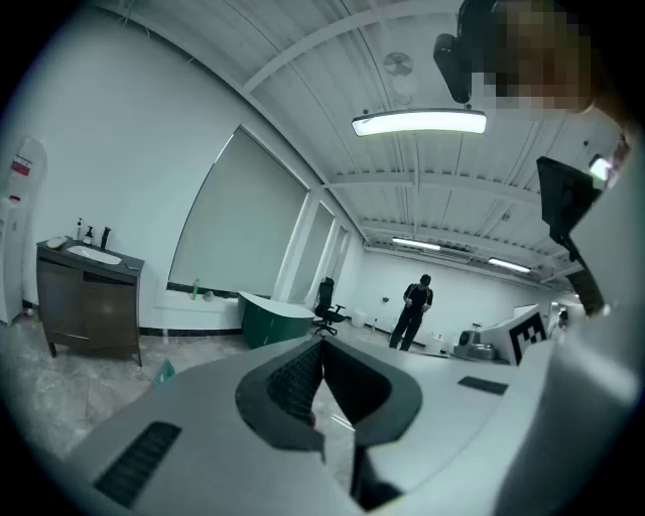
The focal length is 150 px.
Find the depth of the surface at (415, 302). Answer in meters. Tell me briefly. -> From the viewpoint of this photo, the surface at (415, 302) is 2.367m away.
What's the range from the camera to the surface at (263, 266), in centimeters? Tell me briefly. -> The surface at (263, 266) lies at roughly 227.8cm from the camera.
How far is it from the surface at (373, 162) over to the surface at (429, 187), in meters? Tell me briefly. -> Straight-line distance, the surface at (373, 162) to the surface at (429, 187): 0.991m.
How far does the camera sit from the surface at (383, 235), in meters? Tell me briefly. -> Seen from the camera, the surface at (383, 235) lies at a depth of 4.381m.
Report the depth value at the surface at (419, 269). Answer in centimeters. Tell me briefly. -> Measured from the camera, the surface at (419, 269) is 415.0cm away.
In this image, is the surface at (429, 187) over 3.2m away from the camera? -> No
